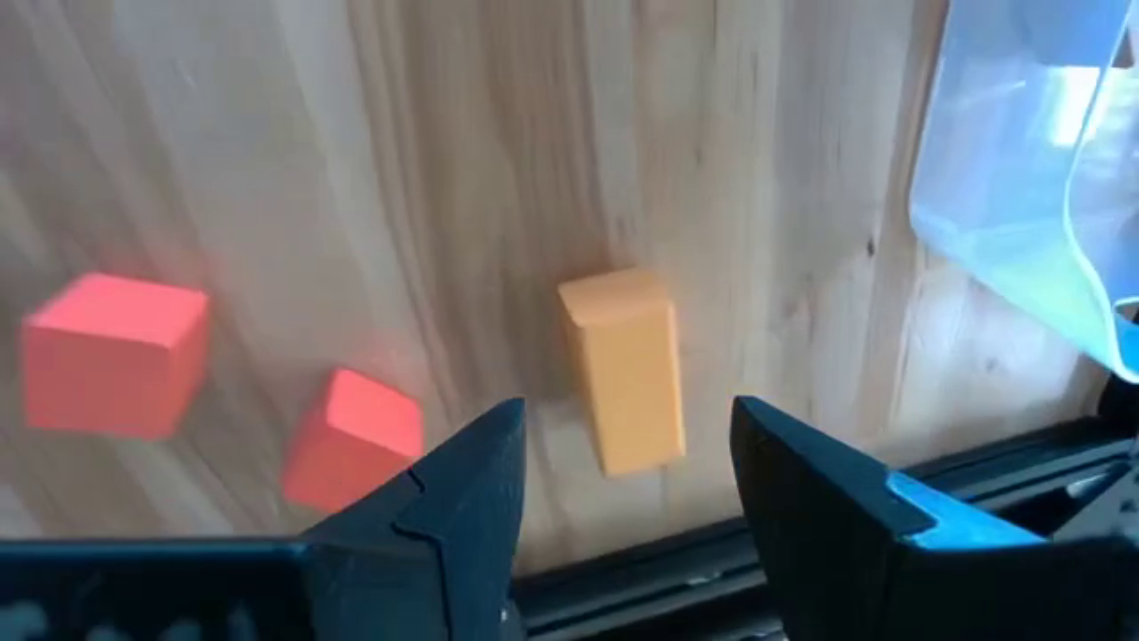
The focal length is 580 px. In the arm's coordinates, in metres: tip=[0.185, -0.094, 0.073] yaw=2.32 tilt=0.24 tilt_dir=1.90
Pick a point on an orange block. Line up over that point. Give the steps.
Orange block: pixel (622, 371)
Spot straight below the gripper: (554, 260)
Error right in the picture ≈ 0.014 m
Error up in the picture ≈ -0.024 m
Picture right, in the arm's axes = (cos(yaw), sin(yaw)) = (cos(2.32), sin(2.32)) = (-0.681, 0.732)
Picture up, in the arm's axes = (-sin(yaw), cos(yaw)) = (-0.732, -0.681)
Move = error right × picture right + error up × picture up = 0.014 × (-0.681, 0.732) + (-0.024) × (-0.732, -0.681) = (0.008, 0.027) m
New position = tip + move = (0.185, -0.094) + (0.008, 0.027) = (0.193, -0.067) m
Distance to move = √(0.008² + 0.027²) = 0.028 m
Already lined up (within 0.02 m)? 0.028 ≥ 0.02, so no
